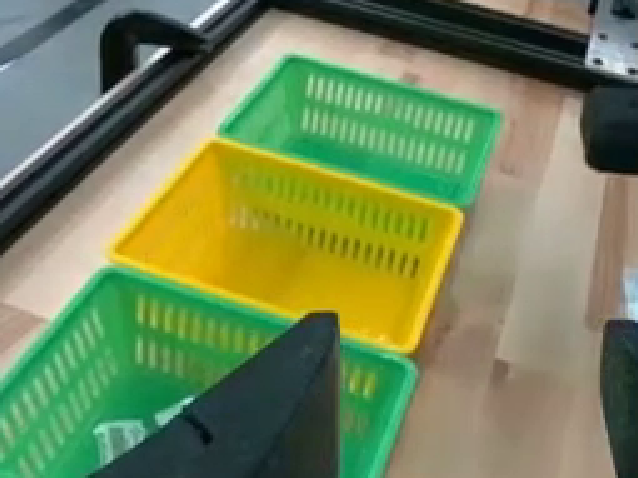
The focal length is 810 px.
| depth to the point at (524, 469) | 390 mm. |
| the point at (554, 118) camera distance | 633 mm. |
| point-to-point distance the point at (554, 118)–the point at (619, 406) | 570 mm. |
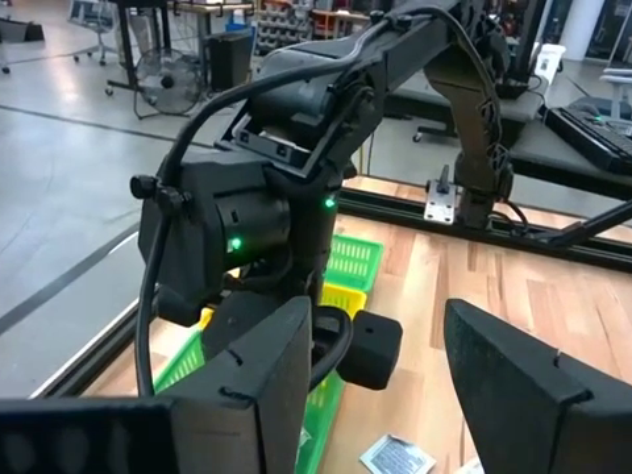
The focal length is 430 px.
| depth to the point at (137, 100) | 3899 mm. |
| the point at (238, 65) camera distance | 3881 mm. |
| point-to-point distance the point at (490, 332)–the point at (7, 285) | 2175 mm. |
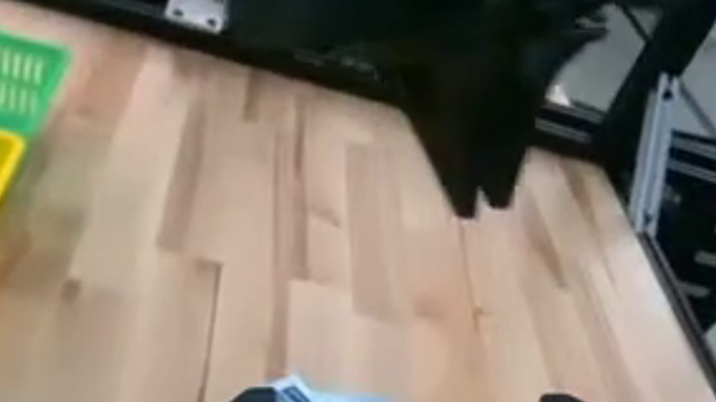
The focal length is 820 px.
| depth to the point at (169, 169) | 574 mm. |
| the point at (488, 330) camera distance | 514 mm. |
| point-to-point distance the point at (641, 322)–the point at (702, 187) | 259 mm. |
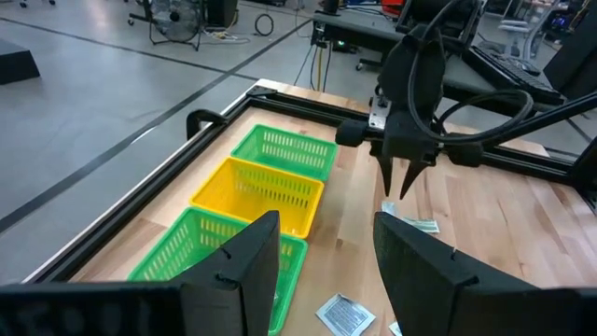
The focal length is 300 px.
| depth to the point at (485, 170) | 625 mm. |
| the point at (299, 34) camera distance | 4266 mm. |
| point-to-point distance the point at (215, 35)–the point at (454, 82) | 3559 mm. |
